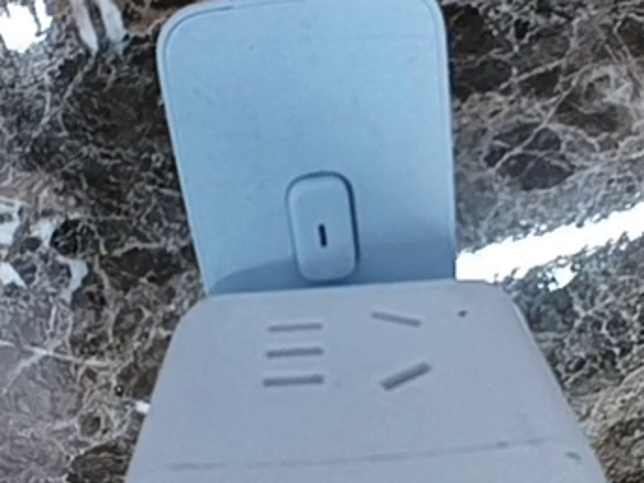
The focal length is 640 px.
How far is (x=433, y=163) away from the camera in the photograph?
0.099m

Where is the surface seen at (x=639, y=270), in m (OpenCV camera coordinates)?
(0.077, 0.007, 0.143)

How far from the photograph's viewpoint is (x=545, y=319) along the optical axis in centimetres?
14.8

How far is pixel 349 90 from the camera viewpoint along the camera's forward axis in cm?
9.4

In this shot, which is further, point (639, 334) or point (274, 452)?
point (639, 334)

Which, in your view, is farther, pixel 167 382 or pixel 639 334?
pixel 639 334

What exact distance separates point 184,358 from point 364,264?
0.035 m

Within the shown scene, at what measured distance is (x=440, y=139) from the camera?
0.097 meters

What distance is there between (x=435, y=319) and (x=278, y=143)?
0.116 ft

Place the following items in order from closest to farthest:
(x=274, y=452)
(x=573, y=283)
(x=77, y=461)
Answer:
(x=274, y=452) → (x=573, y=283) → (x=77, y=461)

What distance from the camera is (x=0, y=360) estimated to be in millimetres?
147

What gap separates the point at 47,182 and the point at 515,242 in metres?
0.102

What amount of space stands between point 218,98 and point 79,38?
1.65 inches

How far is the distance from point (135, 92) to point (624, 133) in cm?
10.2

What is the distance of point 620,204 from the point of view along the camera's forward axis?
0.134 metres

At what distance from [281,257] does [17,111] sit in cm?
6.5

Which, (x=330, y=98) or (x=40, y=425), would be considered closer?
(x=330, y=98)

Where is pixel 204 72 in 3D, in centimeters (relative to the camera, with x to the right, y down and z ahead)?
(-1.8, -2.5, 9.3)

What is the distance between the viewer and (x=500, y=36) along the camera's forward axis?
0.118 metres

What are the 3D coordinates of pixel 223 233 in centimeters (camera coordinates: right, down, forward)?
(-1.6, -0.1, 10.3)

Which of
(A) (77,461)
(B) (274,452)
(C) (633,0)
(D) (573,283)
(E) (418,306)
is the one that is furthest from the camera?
(A) (77,461)

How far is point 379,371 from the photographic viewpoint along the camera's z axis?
0.078 m

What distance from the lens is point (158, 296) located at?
0.141m
